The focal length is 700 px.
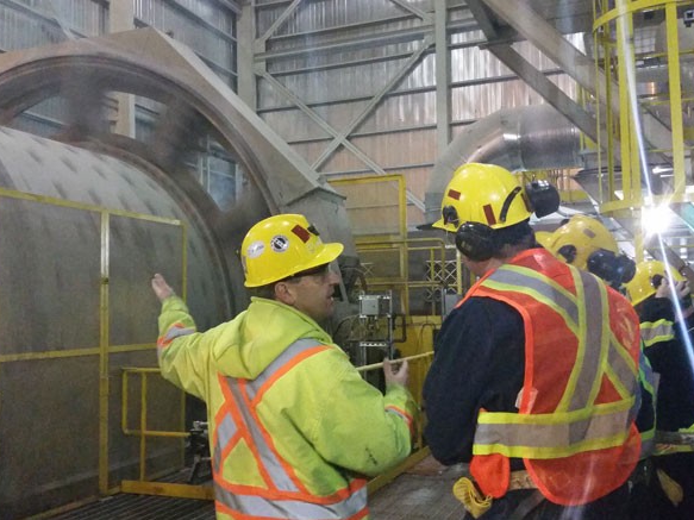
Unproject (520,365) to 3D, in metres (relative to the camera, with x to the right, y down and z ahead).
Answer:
(0.39, 0.24, 1.58)

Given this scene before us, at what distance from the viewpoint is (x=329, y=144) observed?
53.7 feet

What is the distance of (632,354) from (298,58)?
15.9 meters

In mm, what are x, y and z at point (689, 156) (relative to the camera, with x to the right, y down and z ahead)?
(2755, -832, 5575)

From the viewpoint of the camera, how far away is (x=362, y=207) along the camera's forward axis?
812 centimetres

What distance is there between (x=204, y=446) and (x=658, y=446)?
225 centimetres

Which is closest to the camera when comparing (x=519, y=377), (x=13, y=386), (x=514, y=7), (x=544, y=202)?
(x=519, y=377)

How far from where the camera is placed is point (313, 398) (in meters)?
1.68

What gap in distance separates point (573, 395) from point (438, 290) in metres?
8.66

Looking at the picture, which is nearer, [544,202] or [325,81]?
[544,202]

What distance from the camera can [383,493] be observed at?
4.90 meters

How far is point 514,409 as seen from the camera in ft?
5.22

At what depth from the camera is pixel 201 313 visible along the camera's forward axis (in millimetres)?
5496

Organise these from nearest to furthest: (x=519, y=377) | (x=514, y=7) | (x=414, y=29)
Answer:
(x=519, y=377), (x=514, y=7), (x=414, y=29)

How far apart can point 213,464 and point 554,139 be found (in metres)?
7.72

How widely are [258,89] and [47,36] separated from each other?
20.2ft

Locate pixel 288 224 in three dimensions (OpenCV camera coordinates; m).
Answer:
(-0.17, -0.10, 2.02)

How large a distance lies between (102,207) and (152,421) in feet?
4.78

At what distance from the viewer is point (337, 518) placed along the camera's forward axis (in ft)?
5.79

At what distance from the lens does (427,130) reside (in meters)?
15.6

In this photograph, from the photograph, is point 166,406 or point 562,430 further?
point 166,406

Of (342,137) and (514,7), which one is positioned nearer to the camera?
(514,7)

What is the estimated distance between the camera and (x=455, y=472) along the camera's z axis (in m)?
5.32
